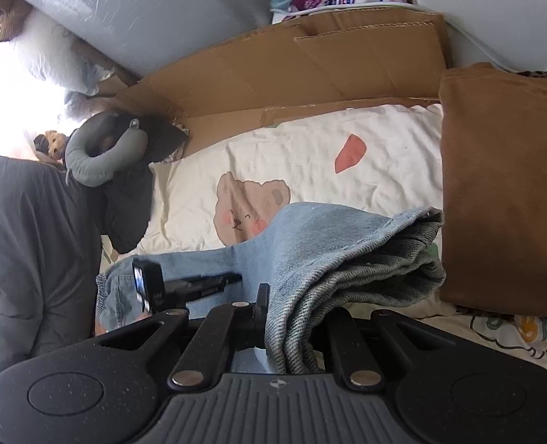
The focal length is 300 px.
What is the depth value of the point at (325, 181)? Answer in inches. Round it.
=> Roughly 22 in.
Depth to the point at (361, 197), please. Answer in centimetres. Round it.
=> About 52 cm.
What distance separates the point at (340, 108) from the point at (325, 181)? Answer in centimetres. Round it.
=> Roughly 17 cm.
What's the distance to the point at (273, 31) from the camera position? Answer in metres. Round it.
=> 0.46 m, roughly.
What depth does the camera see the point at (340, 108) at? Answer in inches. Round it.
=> It's about 23 in away.
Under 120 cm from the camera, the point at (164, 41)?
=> Yes
